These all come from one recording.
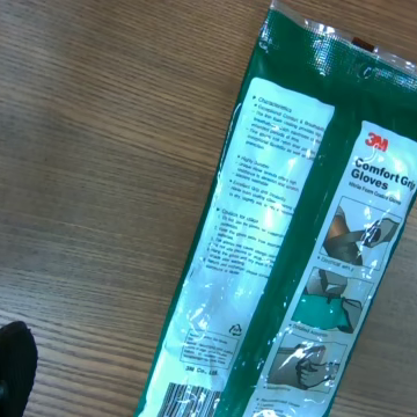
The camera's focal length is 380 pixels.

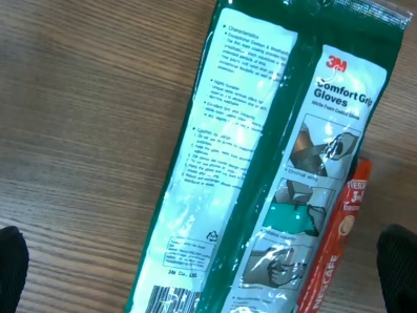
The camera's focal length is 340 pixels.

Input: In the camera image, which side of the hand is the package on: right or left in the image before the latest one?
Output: right
